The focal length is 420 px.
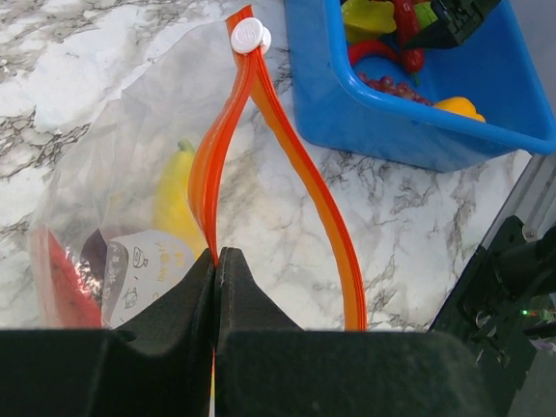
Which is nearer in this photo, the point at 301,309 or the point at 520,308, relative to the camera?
the point at 301,309

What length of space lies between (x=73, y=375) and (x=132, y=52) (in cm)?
45.3

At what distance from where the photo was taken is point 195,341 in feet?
0.231

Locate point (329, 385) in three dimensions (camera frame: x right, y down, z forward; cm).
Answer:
(0.4, 1.3, 3.2)

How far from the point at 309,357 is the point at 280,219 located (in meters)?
0.401

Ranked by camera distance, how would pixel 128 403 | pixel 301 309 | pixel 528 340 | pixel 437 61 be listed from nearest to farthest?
pixel 128 403, pixel 301 309, pixel 528 340, pixel 437 61

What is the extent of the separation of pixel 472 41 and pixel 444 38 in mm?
139

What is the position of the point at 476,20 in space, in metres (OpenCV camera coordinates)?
(0.224, -0.214, 0.493)

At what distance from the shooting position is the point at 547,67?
677mm

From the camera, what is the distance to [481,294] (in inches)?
20.51

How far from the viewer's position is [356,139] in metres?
0.470

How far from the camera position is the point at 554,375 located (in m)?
0.533

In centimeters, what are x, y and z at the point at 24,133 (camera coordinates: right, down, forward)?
(-22.0, -6.5, 34.2)

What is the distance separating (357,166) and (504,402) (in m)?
0.305

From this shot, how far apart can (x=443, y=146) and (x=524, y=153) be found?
0.297 metres

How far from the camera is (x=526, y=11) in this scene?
65.1 cm

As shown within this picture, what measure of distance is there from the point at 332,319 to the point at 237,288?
334mm

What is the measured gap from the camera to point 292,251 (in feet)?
1.401

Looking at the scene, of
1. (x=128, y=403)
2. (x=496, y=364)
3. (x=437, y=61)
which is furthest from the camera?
(x=437, y=61)

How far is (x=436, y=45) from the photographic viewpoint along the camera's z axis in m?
0.515

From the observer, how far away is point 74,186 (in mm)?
322

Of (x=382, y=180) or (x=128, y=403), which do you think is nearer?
(x=128, y=403)

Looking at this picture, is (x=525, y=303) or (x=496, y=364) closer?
(x=496, y=364)
